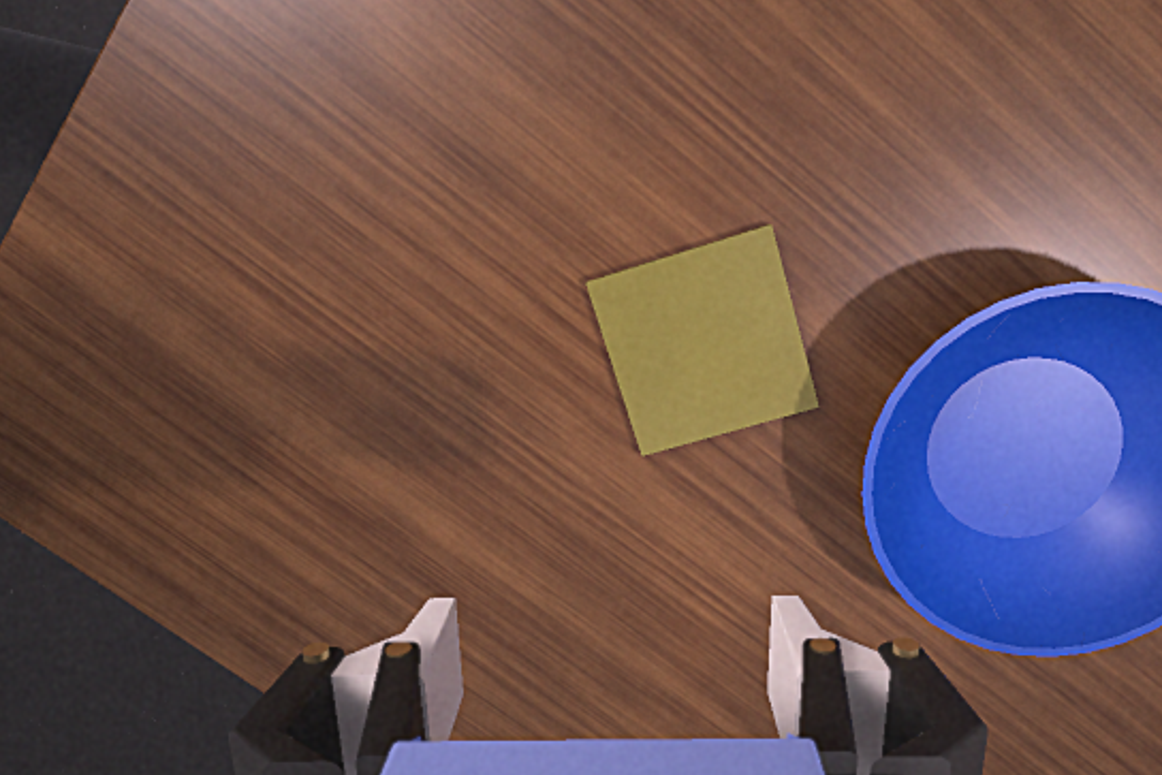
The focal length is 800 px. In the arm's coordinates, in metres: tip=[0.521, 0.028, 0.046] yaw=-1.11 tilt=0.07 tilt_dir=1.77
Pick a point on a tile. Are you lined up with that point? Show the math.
Tile: at (703, 340)
Where the gripper would land: (643, 457)
Error right in the picture ≈ 0.021 m
Error up in the picture ≈ 0.044 m
Picture right, in the arm's axes = (cos(yaw), sin(yaw)) = (cos(-1.11), sin(-1.11)) = (0.445, -0.896)
Picture up, in the arm's axes = (-sin(yaw), cos(yaw)) = (0.896, 0.445)
Move = error right * picture right + error up * picture up = 0.021 * (0.445, -0.896) + 0.044 * (0.896, 0.445) = (0.049, 0.001) m
New position = tip + move = (0.521, 0.028) + (0.049, 0.001) = (0.570, 0.029) m
Length of the move = sqrt(0.049^2 + 0.001^2) = 0.049 m
Lined up (within 0.02 m)? 0.049 >= 0.02, so no
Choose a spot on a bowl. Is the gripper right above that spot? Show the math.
Bowl: at (1069, 468)
Where the gripper would land: (643, 457)
Error right in the picture ≈ 0.149 m
Error up in the picture ≈ -0.001 m
Picture right, in the arm's axes = (cos(yaw), sin(yaw)) = (cos(-1.11), sin(-1.11)) = (0.445, -0.896)
Picture up, in the arm's axes = (-sin(yaw), cos(yaw)) = (0.896, 0.445)
Move = error right * picture right + error up * picture up = 0.149 * (0.445, -0.896) + (-0.001) * (0.896, 0.445) = (0.065, -0.134) m
New position = tip + move = (0.521, 0.028) + (0.065, -0.134) = (0.586, -0.106) m
Length of the move = sqrt(0.065^2 + (-0.134)^2) = 0.149 m
Lined up (within 0.02 m)? 0.149 >= 0.02, so no
